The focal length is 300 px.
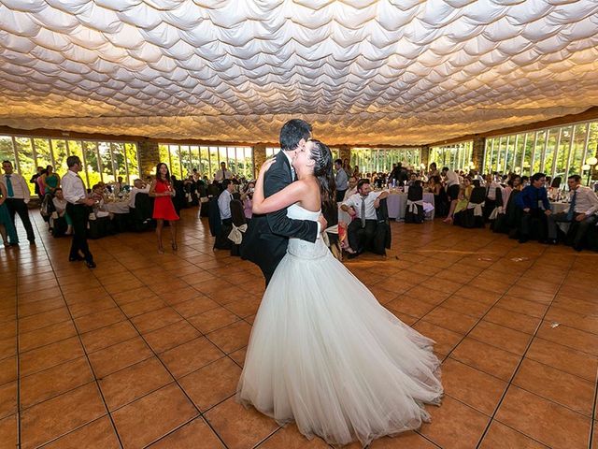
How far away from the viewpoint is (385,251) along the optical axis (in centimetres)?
496

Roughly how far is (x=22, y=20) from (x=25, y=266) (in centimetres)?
344

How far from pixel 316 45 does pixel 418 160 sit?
21.1 meters

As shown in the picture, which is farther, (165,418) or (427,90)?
(427,90)

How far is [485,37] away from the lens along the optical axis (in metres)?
4.07

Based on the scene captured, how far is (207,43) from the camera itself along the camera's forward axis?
4082 mm

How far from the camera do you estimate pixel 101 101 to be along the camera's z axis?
6.84 metres

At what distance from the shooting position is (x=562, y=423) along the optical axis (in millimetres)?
1662

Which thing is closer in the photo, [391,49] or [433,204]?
[391,49]

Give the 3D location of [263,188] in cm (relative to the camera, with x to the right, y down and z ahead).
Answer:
(-18, -19, 155)

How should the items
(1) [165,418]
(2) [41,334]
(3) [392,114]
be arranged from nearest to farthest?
1. (1) [165,418]
2. (2) [41,334]
3. (3) [392,114]

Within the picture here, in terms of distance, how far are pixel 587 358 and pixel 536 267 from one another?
2487mm

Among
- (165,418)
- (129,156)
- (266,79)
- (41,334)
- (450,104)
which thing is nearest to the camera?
(165,418)

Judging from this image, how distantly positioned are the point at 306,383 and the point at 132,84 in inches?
251

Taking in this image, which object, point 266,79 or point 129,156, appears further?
point 129,156

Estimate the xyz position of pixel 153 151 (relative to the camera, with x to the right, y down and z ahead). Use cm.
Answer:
(-706, -356, 1438)

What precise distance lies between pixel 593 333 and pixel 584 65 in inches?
193

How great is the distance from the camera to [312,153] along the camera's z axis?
5.25 ft

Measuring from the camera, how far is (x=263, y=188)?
155 cm

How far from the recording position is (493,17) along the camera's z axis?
3.39m

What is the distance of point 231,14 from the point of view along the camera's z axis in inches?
131

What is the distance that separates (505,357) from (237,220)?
3.64 meters

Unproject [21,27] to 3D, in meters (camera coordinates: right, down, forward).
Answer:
(-3.20, -2.26, 3.40)
